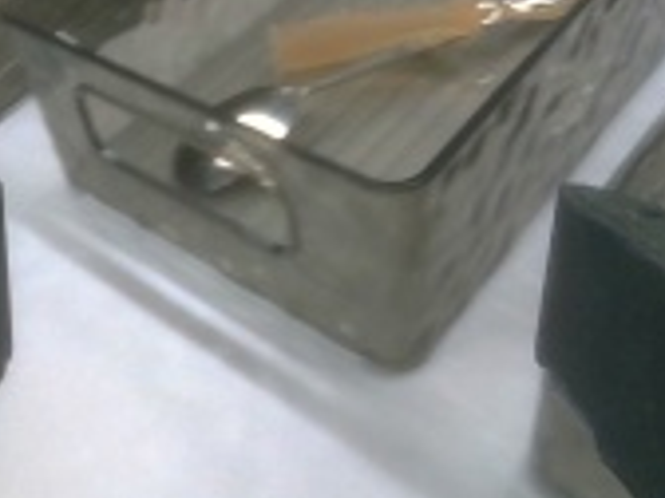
what depth is point [132, 100] at
Answer in centimeters. Leave out the unit. -> 23
Would point [520, 223] be farther from the viewpoint than point [330, 231]? Return a boolean. -> true
does point [188, 361] exceed 35 centimetres in distance from the camera
Return a boolean. -> false
Tell me how far it is between point [334, 120] and point [9, 211]. Answer in centimeters. Leave out the unit. -> 12
what is distance between point [132, 100] and point [188, 361]
Answer in centimeters. Leave out the unit. -> 8
